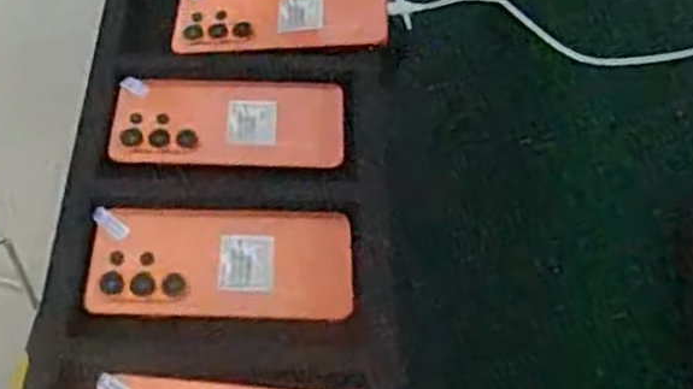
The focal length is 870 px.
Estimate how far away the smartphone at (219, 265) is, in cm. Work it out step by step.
Edges: (88, 263), (353, 270)
Actual span across the view ≈ 17.3 cm
Apparent span = √((353 - 88)² + (270 - 263)²) = 265 px
Depth = focal length · actual span / apparent span = 870 · 17.3 / 265 = 56.8 cm
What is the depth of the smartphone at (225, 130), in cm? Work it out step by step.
Edges: (112, 121), (344, 127)
Actual span across the view ≈ 17.0 cm
Apparent span = √((344 - 112)² + (127 - 121)²) = 232 px
Depth = focal length · actual span / apparent span = 870 · 17.0 / 232 = 63.8 cm
